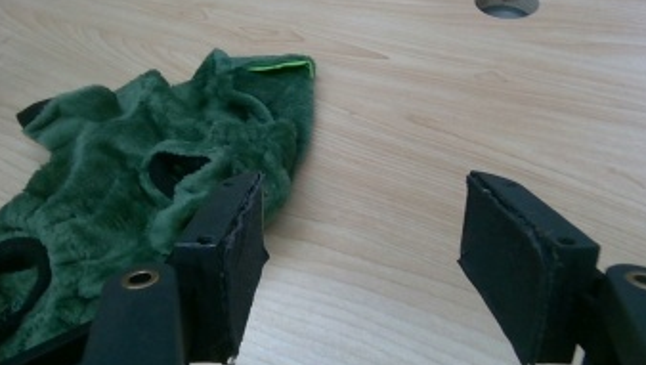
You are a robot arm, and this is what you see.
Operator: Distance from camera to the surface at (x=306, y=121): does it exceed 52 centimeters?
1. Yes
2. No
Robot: 2
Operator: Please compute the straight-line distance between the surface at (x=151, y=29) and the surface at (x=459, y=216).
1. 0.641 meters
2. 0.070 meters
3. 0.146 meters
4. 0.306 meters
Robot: 4
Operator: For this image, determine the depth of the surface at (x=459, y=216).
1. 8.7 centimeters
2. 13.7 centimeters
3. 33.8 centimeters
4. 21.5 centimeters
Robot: 4
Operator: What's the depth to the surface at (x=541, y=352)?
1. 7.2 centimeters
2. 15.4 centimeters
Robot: 1
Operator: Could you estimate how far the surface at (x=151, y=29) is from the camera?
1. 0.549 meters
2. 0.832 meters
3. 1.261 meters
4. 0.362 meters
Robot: 4
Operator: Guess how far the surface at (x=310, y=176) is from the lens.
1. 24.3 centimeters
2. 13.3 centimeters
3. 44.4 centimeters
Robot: 1
